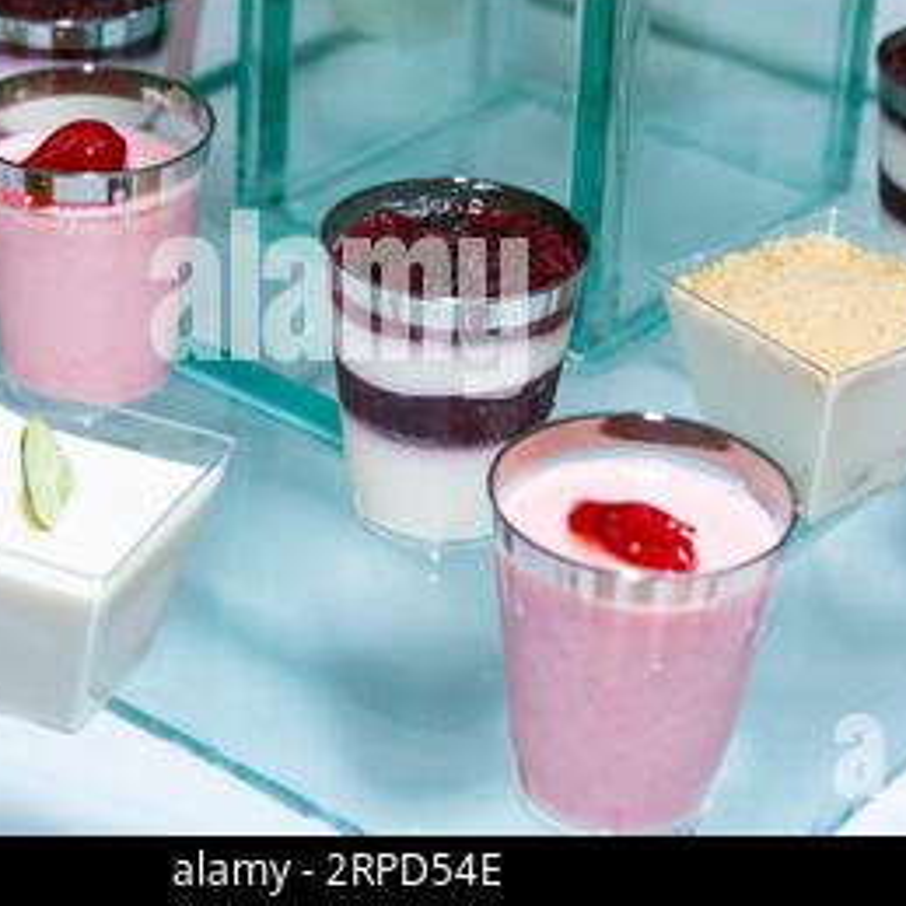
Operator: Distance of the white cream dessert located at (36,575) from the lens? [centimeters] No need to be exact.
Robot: 80
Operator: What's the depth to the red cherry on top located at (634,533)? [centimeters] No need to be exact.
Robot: 78
